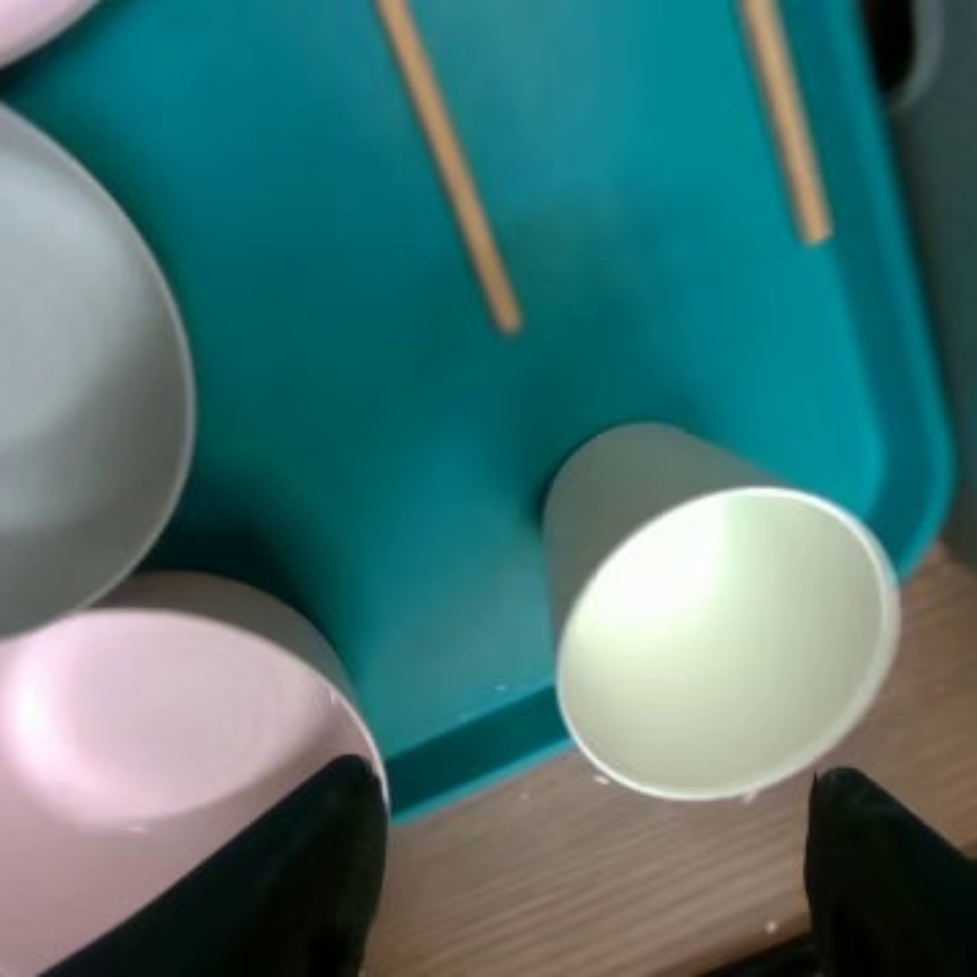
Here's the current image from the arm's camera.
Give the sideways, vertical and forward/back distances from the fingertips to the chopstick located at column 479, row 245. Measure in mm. 31 mm to the left, 28 mm up, 164 mm forward
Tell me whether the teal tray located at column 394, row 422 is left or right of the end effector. Left
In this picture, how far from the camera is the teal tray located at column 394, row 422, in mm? 245 mm
